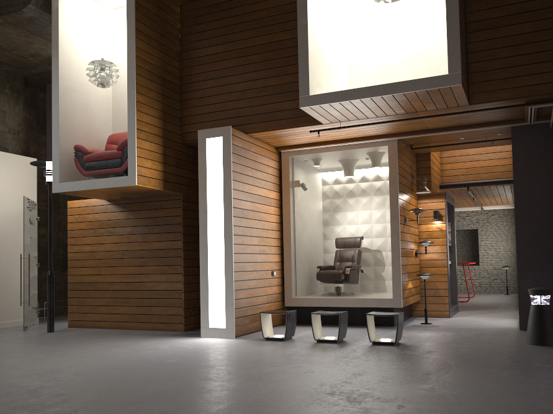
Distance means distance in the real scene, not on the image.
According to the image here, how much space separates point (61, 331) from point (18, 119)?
15.8ft

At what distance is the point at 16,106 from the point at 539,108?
31.9 feet

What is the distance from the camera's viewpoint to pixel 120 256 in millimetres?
9349

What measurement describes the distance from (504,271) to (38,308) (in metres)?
13.2

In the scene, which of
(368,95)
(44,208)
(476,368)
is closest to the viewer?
(476,368)

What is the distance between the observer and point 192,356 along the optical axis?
634cm

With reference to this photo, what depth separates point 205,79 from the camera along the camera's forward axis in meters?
8.93

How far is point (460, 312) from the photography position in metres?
10.9

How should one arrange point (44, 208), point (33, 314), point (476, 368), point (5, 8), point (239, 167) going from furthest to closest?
point (44, 208)
point (33, 314)
point (5, 8)
point (239, 167)
point (476, 368)

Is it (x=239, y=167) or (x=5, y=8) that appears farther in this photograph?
(x=5, y=8)

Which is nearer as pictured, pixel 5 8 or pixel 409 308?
pixel 5 8

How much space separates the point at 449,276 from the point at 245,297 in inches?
160

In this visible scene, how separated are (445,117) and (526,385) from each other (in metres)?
4.32

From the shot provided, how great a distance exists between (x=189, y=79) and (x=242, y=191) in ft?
7.13

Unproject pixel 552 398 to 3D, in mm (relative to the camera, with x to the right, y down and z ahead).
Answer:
(2062, 1436, 4031)

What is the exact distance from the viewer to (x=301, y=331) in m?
8.45

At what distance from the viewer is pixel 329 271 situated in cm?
978

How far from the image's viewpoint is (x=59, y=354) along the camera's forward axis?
6.70 metres

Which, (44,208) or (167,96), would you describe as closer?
(167,96)

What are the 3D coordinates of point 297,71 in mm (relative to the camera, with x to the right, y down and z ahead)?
(313, -2003, 8271)

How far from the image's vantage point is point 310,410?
3.86m

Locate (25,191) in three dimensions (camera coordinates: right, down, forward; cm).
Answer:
(-477, -28, 1049)

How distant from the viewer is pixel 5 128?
36.4ft
